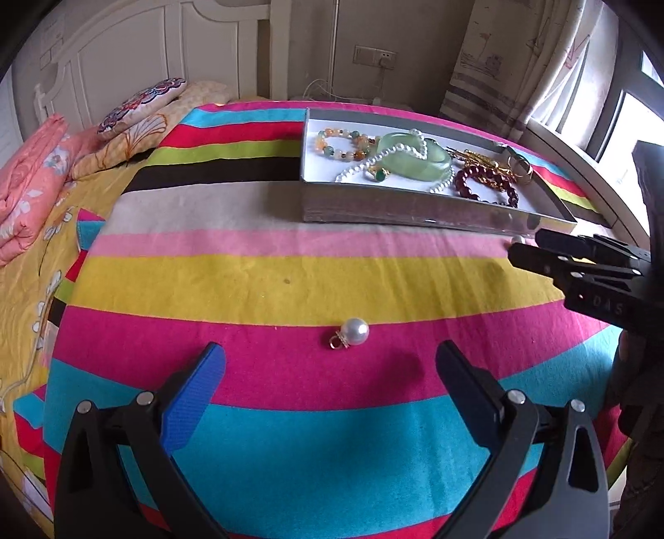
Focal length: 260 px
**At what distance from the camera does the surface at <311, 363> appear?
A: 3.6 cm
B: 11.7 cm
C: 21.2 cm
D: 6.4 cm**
B

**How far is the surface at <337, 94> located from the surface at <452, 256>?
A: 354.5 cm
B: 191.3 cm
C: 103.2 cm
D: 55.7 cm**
C

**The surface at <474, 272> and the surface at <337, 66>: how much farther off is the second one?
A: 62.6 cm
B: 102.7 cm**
A

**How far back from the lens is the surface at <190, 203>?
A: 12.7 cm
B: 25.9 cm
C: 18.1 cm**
C

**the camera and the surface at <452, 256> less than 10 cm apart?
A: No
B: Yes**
A

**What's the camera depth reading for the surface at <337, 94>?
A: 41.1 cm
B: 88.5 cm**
B

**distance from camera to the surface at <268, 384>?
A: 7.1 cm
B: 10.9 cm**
B

